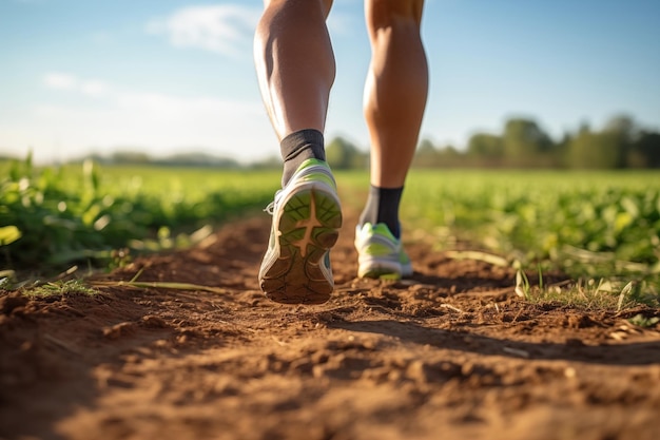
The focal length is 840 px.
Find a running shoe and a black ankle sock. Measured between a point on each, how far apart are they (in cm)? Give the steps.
Running shoe: at (303, 237), depth ≈ 119.9 cm
Black ankle sock: at (301, 150), depth ≈ 124.3 cm
Difference across the image ≈ 12.8 cm
Depth difference = 124.3 − 119.9 = 4.4 cm
Distance = √(difference across the image² + depth difference²) = √(12.8² + 4.4²) = 13.5 cm
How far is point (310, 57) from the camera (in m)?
1.31
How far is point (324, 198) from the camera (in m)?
1.17
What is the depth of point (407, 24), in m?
1.67
